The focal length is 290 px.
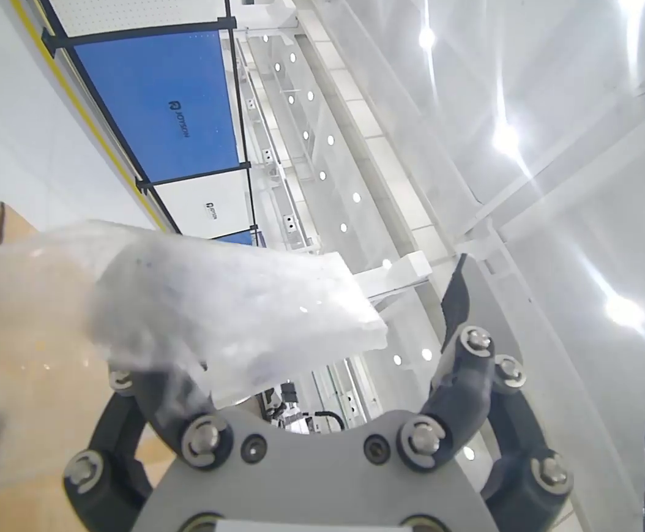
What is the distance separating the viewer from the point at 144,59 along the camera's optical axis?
6.010 feet

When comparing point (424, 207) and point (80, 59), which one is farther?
point (424, 207)

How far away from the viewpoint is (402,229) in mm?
8837

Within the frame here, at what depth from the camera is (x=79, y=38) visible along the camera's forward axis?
1.59m

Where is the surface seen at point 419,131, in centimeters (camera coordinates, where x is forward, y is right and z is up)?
(833.1, 286.0, 396.5)

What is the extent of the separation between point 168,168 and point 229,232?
62.31 inches

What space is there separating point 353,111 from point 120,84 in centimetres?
841.6

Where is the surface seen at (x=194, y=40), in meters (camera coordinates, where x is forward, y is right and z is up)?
(1.824, -0.881, 1.552)

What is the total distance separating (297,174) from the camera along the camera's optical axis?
10.19 metres

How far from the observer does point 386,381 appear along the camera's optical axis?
9.55 m

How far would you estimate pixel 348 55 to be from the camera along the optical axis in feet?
30.32

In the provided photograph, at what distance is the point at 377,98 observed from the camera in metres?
9.04

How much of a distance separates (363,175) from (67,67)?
8.58m

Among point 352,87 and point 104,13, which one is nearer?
point 104,13

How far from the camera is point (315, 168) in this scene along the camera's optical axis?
10501 millimetres

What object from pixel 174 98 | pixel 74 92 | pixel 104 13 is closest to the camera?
pixel 104 13

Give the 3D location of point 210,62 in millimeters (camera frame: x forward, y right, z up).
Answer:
(2004, -832, 1510)

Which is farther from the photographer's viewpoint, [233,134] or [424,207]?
[424,207]

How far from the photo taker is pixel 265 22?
8561mm

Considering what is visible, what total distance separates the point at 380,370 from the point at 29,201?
9.70 metres

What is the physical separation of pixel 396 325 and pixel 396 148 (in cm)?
572.2

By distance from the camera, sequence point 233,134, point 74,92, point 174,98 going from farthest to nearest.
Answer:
point 233,134 → point 174,98 → point 74,92

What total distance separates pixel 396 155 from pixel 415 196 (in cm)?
147.9
